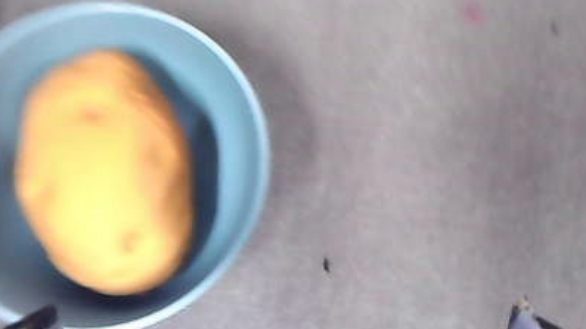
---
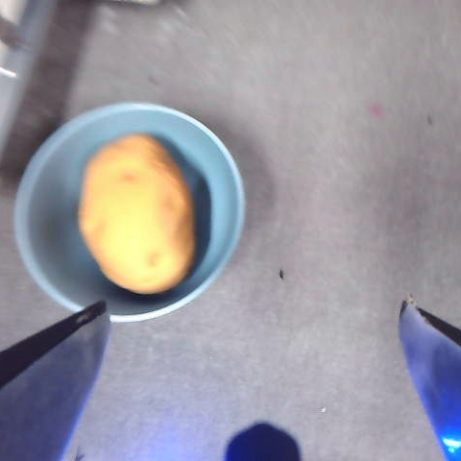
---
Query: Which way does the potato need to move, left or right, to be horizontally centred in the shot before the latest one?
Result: right
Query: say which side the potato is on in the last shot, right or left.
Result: left
